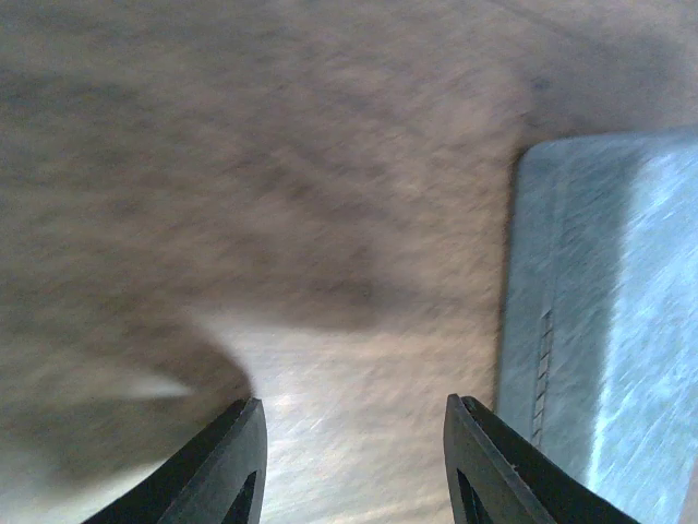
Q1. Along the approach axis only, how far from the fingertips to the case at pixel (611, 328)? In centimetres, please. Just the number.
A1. 1.2

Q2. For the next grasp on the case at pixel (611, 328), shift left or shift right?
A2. right

